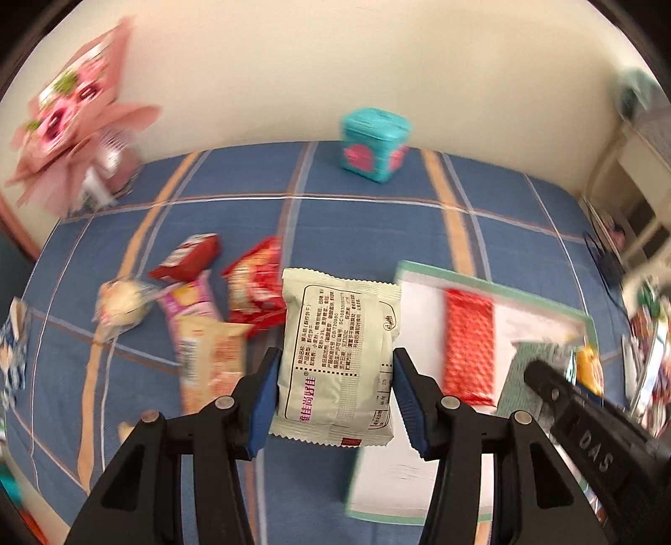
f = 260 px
The cream packet at (340, 361) lies at roughly 4.2 inches from the camera.
Width-wise, the cream packet at (340, 361) comes in at 1.9 inches.
